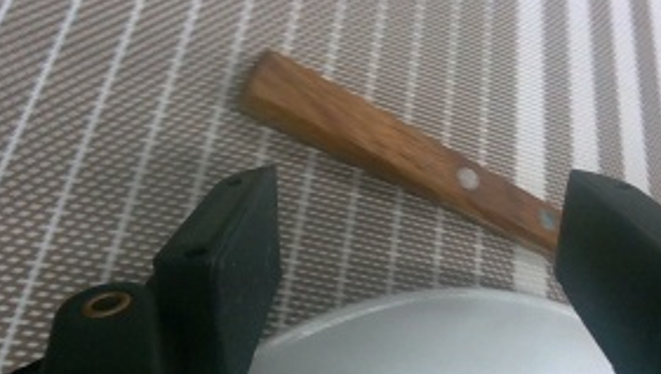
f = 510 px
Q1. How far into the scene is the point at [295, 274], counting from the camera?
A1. 123 millimetres

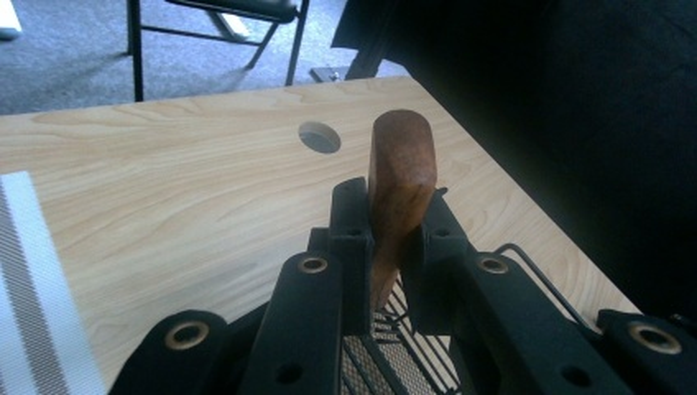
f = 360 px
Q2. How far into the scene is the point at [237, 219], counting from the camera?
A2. 295 millimetres

